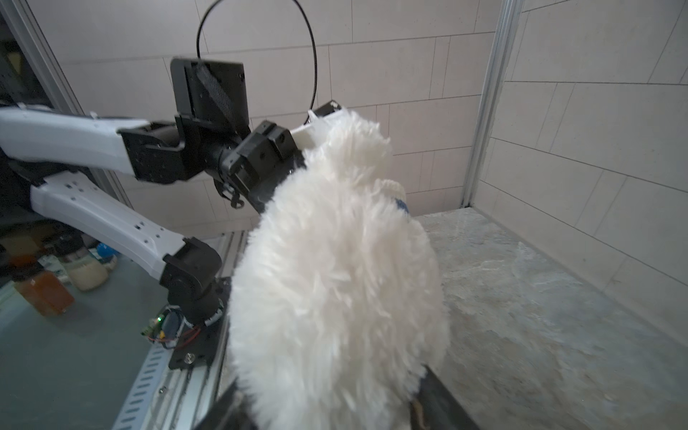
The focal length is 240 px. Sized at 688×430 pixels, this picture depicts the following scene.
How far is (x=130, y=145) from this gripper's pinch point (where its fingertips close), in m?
0.323

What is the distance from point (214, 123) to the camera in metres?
0.263

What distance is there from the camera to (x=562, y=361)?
0.370m

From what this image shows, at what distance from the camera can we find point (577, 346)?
38.8cm

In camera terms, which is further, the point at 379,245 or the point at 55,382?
the point at 55,382

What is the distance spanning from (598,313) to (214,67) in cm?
68.7

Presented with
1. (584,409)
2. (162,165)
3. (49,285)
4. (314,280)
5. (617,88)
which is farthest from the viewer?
(49,285)

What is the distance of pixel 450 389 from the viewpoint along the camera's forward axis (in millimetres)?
349

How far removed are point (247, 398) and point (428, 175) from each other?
0.813 metres

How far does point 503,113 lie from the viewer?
0.657m

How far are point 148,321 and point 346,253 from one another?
1.900ft

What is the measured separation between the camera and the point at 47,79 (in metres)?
0.519

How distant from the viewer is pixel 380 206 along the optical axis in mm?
79

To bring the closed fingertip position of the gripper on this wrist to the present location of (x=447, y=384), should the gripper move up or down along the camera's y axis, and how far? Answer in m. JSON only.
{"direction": "down", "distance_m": 0.159}

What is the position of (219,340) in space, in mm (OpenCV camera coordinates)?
(-201, 184, 437)

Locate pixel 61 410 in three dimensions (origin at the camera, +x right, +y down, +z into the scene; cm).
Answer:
(-40.3, 24.8, 35.7)

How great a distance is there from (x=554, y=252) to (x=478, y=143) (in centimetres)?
34.2

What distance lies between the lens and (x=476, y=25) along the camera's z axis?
60.6cm

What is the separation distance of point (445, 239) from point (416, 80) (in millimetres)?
405

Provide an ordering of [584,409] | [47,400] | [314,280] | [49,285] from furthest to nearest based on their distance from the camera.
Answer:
1. [49,285]
2. [47,400]
3. [584,409]
4. [314,280]

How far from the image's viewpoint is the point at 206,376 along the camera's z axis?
1.281 feet

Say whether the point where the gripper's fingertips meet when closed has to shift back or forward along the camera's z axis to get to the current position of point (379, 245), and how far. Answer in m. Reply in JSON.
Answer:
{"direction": "back", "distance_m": 0.021}

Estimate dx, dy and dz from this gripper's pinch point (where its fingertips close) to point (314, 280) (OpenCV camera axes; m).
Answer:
(-0.004, -0.038, -0.028)

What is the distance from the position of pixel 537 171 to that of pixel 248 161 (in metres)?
0.690

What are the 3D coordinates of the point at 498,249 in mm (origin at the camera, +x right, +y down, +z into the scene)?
(413, 41, 594)

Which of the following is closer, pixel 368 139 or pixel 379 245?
pixel 379 245
